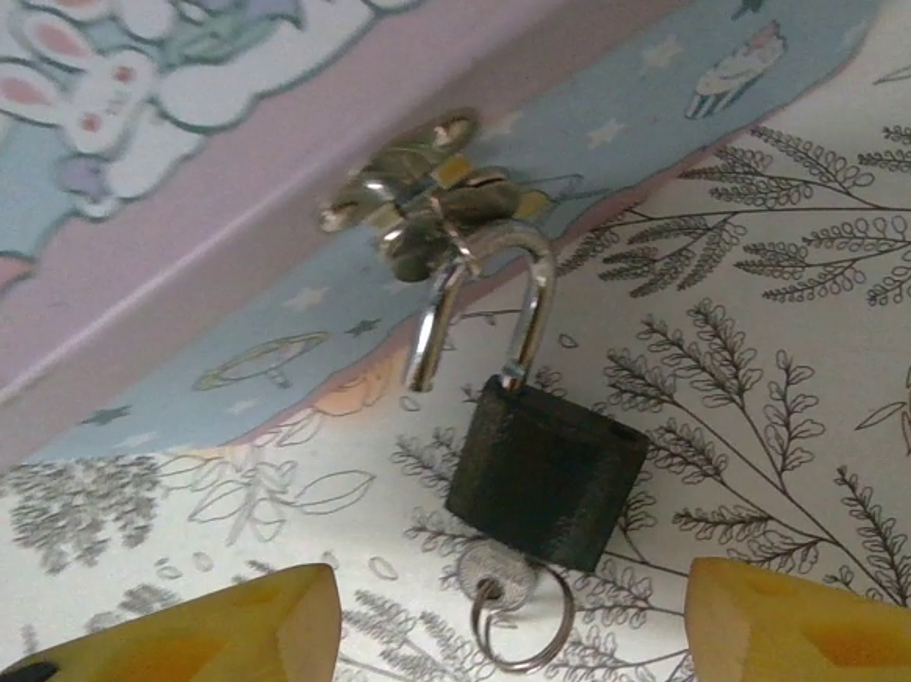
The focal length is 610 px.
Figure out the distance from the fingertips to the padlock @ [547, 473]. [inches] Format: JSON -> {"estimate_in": 0.9}
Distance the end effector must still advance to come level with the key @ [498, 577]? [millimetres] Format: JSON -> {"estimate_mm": 27}
